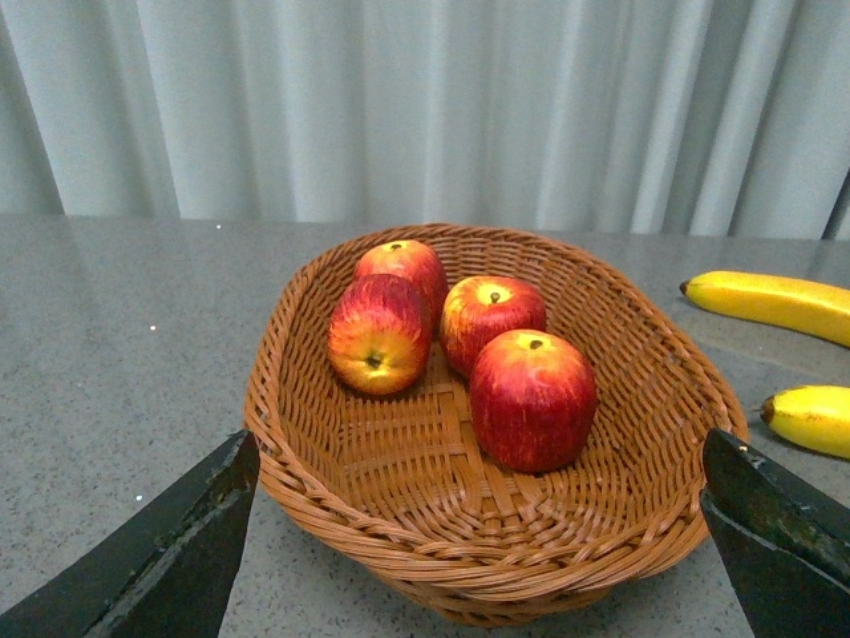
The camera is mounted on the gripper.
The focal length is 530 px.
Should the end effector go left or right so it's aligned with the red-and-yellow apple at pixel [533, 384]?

From what I can see, right.

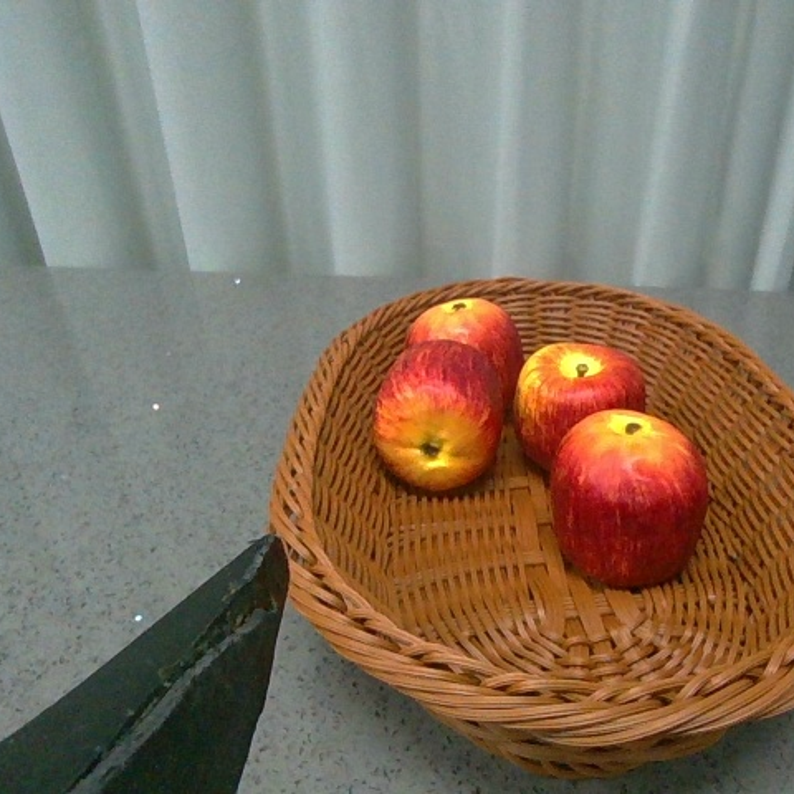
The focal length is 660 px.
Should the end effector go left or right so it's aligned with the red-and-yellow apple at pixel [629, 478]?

From what I can see, right.

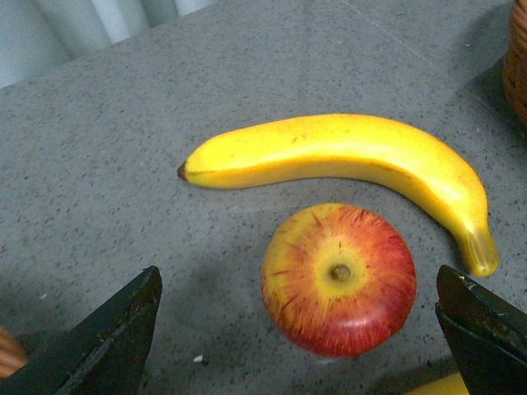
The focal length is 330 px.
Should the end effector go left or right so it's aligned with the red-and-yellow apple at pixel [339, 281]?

From what I can see, right.

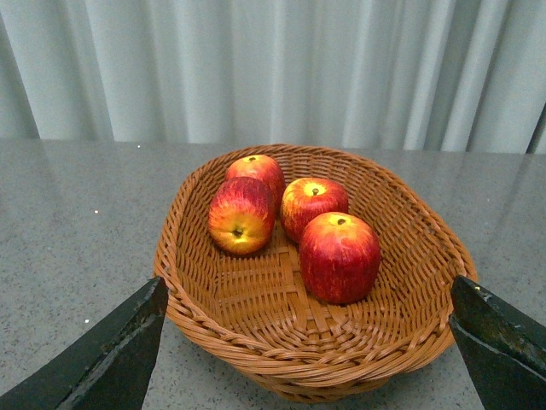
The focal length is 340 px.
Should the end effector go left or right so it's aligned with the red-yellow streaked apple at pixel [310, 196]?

From what I can see, right.

